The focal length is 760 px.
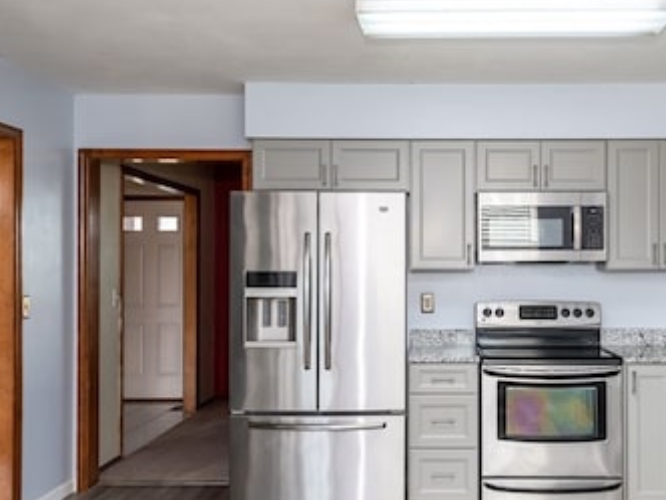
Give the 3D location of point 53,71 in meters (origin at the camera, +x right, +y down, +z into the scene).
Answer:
(-1.46, -0.94, 4.33)

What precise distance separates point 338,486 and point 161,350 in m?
4.32

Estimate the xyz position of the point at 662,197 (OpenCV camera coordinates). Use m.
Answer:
(1.88, -0.30, 4.16)

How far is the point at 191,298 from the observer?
23.3ft

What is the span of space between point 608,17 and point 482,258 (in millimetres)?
1684

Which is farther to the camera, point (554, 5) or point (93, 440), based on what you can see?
point (93, 440)

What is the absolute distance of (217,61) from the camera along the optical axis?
3970mm

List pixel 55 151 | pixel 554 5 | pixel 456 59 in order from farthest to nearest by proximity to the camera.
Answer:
1. pixel 55 151
2. pixel 456 59
3. pixel 554 5

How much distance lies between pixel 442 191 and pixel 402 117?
477mm

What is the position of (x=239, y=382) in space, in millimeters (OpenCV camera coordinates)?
(-460, 674, 3966)

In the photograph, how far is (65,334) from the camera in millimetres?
4738

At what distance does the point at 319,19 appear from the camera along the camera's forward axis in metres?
3.23

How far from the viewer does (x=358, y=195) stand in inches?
154

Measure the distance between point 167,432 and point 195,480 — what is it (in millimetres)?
1480

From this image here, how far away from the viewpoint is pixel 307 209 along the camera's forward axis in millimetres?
3935

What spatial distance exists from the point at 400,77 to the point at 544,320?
5.29 feet

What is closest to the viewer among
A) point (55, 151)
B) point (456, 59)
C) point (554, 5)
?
point (554, 5)

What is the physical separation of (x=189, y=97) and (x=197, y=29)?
1389mm

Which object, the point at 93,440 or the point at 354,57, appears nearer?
the point at 354,57

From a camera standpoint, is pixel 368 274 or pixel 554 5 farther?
pixel 368 274

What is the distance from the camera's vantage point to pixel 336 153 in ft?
14.3

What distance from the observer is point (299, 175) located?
4.38m

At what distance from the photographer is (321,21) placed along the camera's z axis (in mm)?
3251
